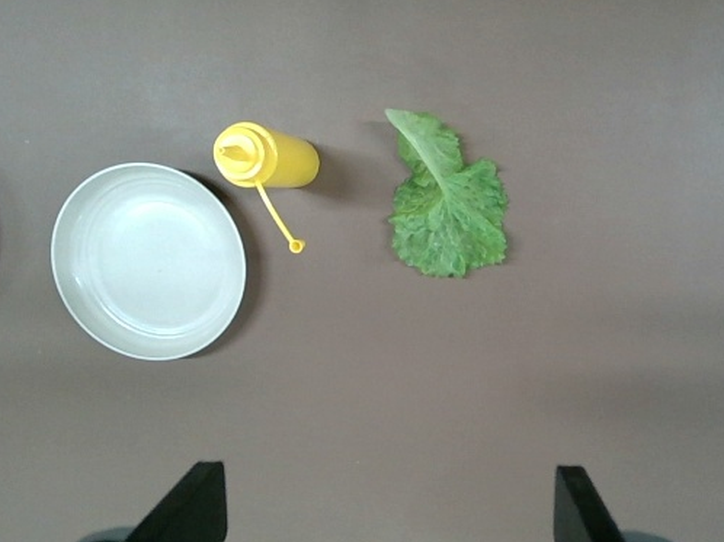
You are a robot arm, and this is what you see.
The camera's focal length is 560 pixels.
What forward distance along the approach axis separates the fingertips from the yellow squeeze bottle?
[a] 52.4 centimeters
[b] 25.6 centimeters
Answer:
b
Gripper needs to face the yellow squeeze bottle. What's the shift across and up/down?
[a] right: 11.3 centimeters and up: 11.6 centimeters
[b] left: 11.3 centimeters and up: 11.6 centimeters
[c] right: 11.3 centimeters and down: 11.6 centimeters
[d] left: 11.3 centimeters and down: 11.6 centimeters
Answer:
b
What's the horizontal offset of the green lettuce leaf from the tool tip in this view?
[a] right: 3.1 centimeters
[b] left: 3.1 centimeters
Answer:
a
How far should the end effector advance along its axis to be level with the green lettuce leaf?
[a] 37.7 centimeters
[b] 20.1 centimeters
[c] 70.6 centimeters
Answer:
a
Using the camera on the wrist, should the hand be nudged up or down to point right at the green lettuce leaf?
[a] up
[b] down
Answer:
a
